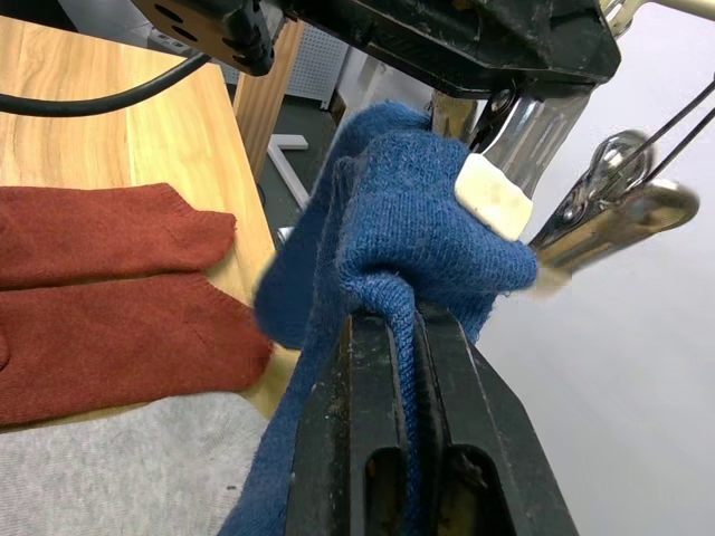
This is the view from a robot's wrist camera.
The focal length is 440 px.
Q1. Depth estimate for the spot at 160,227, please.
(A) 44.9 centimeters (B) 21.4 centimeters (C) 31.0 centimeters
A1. C

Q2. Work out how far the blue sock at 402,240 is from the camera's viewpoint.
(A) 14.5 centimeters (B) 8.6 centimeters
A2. B

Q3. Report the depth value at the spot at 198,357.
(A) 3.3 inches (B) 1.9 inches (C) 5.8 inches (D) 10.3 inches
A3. D

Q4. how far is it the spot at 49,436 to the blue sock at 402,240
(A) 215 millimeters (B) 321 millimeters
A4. A

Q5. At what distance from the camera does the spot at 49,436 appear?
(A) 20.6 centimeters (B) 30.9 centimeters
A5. A

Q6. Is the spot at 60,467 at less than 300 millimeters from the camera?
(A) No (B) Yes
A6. B

